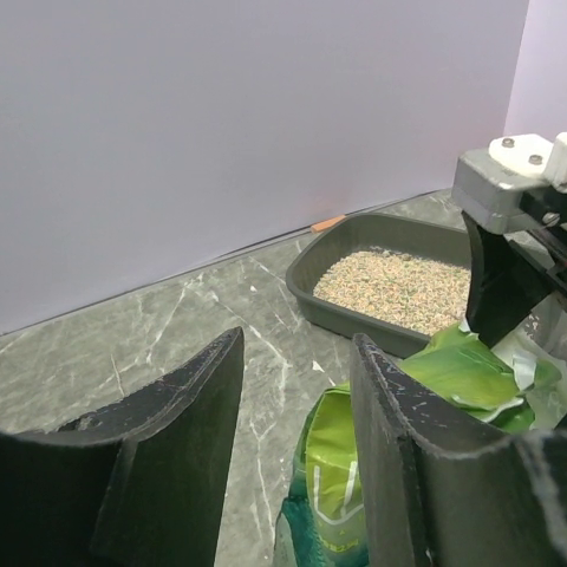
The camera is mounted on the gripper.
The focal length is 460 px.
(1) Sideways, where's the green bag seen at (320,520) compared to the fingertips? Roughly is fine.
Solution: 1 centimetre right, more or less.
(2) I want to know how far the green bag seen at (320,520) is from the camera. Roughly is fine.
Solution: 24 centimetres or so.
